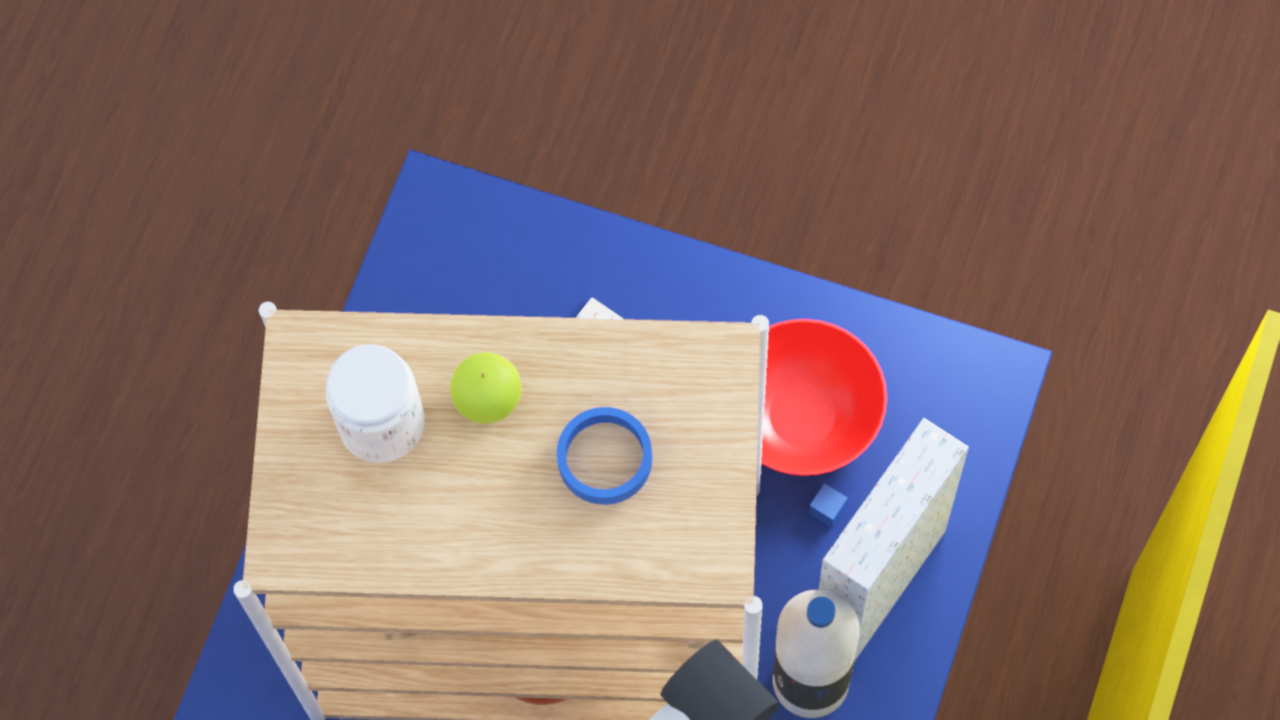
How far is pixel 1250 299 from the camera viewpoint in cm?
417.3

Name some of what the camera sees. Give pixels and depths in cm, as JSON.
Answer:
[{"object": "jar", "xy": [375, 403], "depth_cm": 262.4}, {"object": "bowl", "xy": [818, 398], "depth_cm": 332.3}]

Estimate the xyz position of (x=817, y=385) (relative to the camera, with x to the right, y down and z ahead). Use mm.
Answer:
(212, 30, 3328)

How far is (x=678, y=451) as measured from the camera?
2725 millimetres

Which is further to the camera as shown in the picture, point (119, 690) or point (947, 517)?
point (119, 690)

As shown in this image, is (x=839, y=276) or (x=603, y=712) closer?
(x=603, y=712)

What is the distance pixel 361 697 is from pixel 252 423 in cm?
102.2

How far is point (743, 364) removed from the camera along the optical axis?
2.75 m

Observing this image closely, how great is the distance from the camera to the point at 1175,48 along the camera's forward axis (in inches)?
170.04

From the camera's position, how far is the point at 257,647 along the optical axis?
10.623 feet

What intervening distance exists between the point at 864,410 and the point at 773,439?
0.11m

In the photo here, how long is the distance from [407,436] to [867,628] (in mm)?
694

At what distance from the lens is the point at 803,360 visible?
3326mm

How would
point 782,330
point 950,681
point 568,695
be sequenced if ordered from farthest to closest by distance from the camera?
point 950,681 > point 782,330 > point 568,695

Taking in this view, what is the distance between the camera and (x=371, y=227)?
13.934 ft

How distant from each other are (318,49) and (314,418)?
1.71 m

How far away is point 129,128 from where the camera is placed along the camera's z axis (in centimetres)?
431.4

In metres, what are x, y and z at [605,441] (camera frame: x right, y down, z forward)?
(-0.034, 0.080, 2.730)
